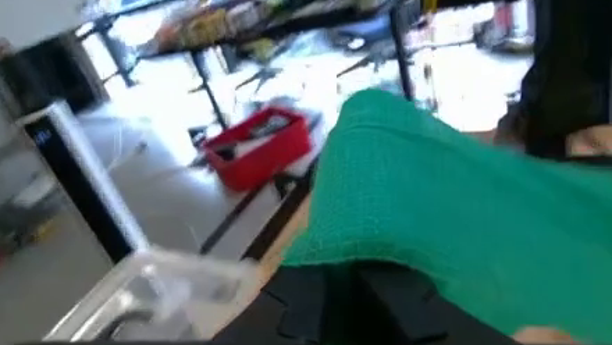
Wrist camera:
Point (347, 269) — depth, in inches? Format: JSON Answer: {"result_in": 3.4}
Point (210, 203) — depth, in inches? Format: JSON Answer: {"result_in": 104.3}
Point (35, 117) — depth, in inches? Format: JSON Answer: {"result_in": 55.2}
Point (174, 337) — depth, in inches? Format: JSON Answer: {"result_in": 15.5}
Point (547, 60) — depth, in inches? Format: JSON Answer: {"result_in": 20.7}
Point (374, 297) — depth, in inches? Format: JSON Answer: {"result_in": 2.9}
Tell me the distance from the viewpoint to point (54, 134). [inches] Format: JSON Answer: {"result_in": 56.5}
How far is point (54, 134) located from point (347, 269), in inches? Format: JSON Answer: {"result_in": 62.6}
